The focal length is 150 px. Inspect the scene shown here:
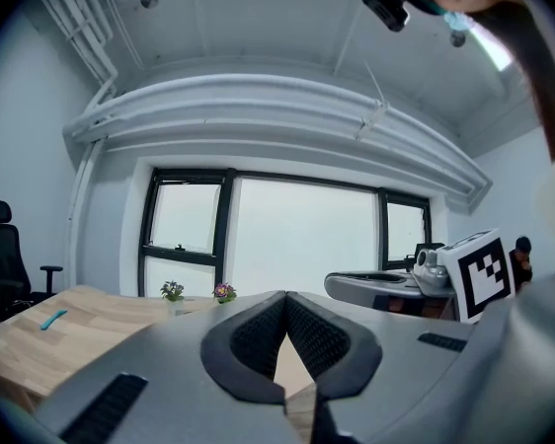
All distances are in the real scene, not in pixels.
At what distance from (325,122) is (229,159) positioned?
2.713 ft

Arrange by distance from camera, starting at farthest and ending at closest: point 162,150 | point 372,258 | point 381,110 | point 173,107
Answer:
point 372,258
point 162,150
point 173,107
point 381,110

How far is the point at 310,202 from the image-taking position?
4.830 ft

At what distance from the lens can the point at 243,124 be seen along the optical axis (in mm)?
1084

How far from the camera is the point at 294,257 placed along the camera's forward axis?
4.577 feet

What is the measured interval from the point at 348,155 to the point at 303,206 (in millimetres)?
644

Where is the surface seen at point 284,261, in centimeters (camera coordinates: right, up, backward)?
(7.0, -38.1, -138.5)

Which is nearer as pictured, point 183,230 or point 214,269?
point 214,269

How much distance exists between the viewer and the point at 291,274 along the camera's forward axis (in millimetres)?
1372

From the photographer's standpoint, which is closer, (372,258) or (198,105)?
(198,105)

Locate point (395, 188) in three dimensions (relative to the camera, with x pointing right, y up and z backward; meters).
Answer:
(1.340, 0.379, -1.407)

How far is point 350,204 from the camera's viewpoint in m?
1.493

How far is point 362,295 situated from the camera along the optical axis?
0.407 feet

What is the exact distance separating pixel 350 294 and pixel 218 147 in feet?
4.503

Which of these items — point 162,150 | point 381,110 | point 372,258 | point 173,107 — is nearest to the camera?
point 381,110

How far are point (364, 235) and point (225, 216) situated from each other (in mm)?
1432

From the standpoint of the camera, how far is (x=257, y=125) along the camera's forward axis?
109.2cm

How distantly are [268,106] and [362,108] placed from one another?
628 mm

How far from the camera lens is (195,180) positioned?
1.385 meters

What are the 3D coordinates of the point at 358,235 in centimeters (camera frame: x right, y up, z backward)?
(86.3, -14.2, -145.6)

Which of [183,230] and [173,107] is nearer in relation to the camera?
[173,107]

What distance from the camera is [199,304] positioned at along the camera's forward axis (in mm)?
659

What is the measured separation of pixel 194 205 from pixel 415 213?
2.629 metres
